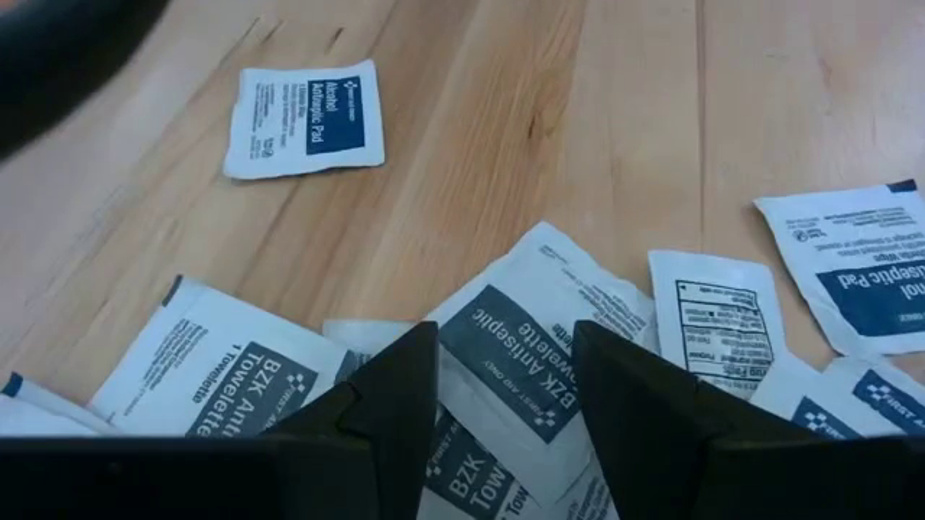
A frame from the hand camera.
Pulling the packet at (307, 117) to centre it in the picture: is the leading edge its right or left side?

right

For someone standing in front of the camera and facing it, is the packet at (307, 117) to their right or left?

right

